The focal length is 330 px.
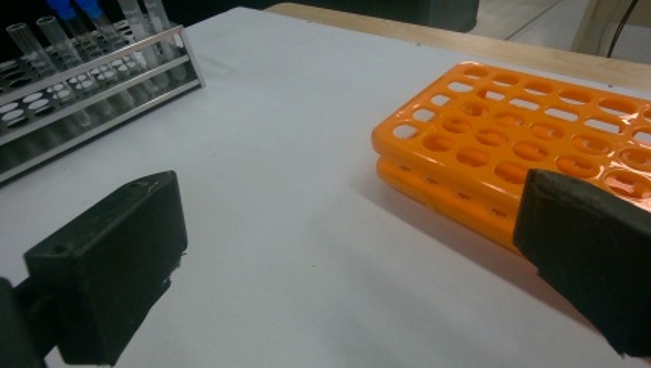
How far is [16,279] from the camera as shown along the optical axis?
230mm

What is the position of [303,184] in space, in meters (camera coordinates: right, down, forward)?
(-0.017, 0.001, 0.262)

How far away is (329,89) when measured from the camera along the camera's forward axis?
36.4cm

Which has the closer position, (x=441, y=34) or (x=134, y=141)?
(x=134, y=141)

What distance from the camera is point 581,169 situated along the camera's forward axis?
0.17 meters

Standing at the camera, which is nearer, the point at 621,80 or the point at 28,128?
the point at 28,128

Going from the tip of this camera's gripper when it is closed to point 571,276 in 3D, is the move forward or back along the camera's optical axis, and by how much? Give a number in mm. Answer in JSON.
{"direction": "back", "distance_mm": 40}

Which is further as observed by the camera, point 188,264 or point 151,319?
point 188,264

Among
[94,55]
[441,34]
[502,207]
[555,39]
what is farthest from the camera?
[555,39]

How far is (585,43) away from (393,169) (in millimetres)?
1492

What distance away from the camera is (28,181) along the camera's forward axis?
31.2 centimetres

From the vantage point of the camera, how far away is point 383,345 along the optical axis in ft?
0.55

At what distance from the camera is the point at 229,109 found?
0.36 meters

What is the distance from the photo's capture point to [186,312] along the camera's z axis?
0.20 m

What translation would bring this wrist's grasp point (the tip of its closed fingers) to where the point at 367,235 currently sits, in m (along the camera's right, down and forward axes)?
(0.019, 0.027, 0.107)

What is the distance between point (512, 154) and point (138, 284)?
189 millimetres

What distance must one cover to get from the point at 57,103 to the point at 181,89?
4.72 inches

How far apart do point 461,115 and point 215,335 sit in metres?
0.20

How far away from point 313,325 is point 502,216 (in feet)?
0.39

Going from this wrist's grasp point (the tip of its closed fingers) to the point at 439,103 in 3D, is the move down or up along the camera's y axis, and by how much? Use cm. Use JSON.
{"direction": "up", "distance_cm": 6.4}

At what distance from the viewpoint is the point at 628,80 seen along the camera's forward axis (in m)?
0.34

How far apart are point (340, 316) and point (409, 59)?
31.7cm

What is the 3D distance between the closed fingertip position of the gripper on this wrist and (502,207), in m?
0.10

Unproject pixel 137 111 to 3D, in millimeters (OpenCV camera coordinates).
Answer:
(-207, -80, 366)

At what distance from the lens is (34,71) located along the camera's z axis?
320 mm

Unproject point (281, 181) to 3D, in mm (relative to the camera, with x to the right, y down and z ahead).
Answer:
(-35, -2, 267)

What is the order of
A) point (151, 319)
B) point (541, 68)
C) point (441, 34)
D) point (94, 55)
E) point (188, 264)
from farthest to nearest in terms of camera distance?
point (441, 34)
point (541, 68)
point (94, 55)
point (188, 264)
point (151, 319)
